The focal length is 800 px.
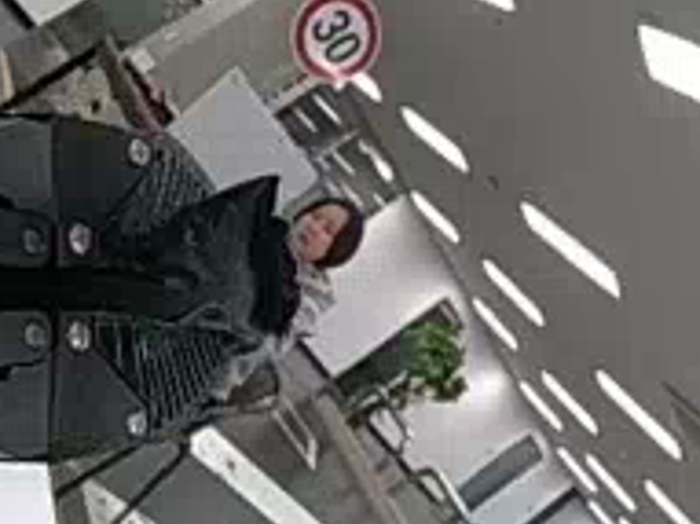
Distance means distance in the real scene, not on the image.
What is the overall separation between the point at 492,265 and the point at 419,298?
1.095 meters

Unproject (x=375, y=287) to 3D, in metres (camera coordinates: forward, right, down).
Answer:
(9.351, 0.328, 0.302)

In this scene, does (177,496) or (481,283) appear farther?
(481,283)

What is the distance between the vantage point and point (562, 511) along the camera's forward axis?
10526 mm

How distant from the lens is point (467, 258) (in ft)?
29.488

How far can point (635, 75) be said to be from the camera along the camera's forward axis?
357.2 centimetres

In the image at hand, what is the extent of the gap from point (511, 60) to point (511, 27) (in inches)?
13.11

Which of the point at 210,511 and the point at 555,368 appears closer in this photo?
the point at 210,511

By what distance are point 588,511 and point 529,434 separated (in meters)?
1.560

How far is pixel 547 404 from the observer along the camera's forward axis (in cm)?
977.7

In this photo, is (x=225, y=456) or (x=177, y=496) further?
(x=225, y=456)

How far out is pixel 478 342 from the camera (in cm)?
963.7

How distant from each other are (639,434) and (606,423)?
0.900 m

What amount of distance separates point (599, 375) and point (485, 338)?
2219mm

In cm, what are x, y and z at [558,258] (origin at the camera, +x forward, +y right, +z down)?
(655.8, 176.9, -3.2)

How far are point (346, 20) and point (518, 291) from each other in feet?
16.988

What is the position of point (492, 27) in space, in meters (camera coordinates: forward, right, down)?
(4.826, 0.881, -1.437)

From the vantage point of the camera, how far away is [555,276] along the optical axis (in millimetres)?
7013

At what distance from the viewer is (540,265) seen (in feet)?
23.756

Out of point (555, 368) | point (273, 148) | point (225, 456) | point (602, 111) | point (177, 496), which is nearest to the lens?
point (273, 148)

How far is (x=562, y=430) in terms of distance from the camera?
10.236 meters

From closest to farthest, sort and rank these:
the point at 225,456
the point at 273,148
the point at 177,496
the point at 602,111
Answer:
1. the point at 273,148
2. the point at 177,496
3. the point at 602,111
4. the point at 225,456

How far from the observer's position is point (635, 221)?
15.082 feet
